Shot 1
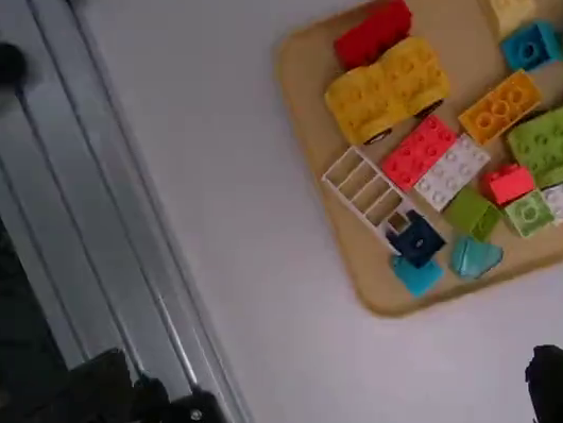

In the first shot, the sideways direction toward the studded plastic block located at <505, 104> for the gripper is right.
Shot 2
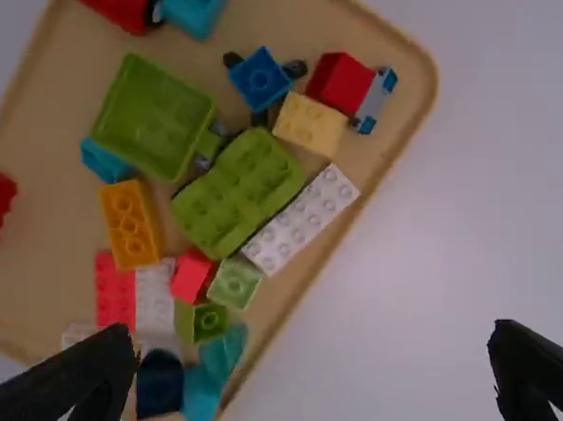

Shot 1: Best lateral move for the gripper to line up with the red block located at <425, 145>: right.
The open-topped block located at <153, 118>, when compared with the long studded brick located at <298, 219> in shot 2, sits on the left.
